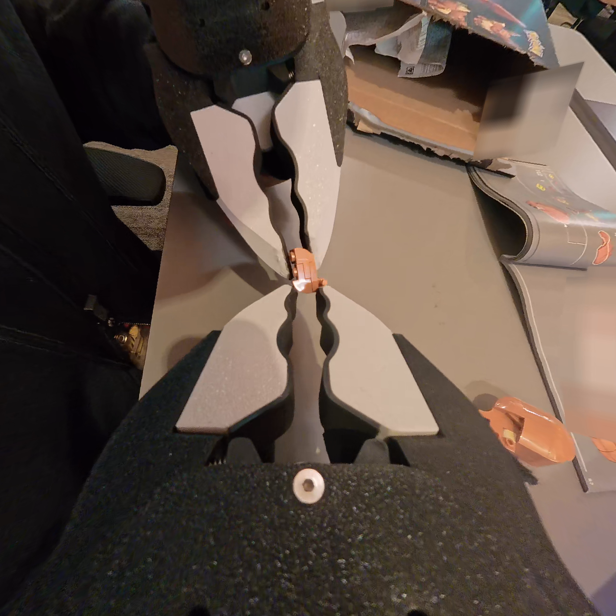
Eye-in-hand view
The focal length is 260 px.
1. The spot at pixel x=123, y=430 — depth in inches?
2.5 in
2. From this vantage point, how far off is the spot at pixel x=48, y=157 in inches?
5.5 in
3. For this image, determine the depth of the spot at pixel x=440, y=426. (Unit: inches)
2.6 in
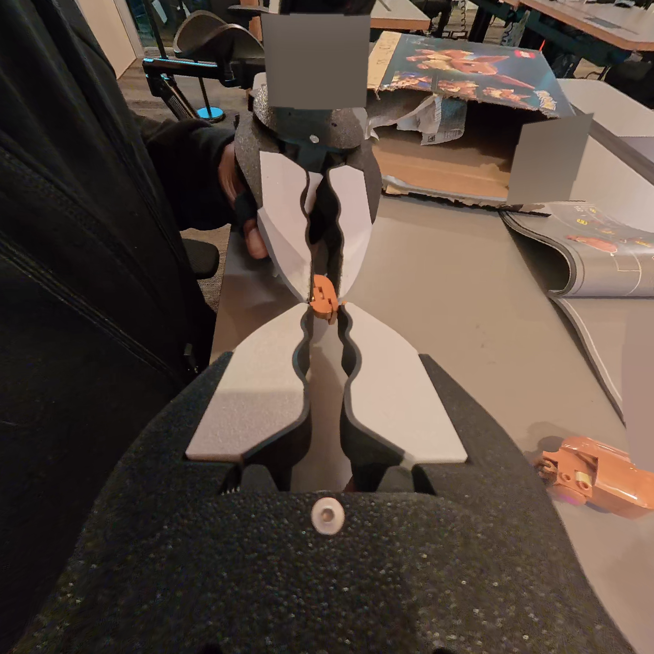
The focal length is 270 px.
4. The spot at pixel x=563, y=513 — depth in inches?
6.6 in
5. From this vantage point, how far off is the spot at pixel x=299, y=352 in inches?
3.8 in
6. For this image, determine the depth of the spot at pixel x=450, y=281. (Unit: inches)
10.6 in
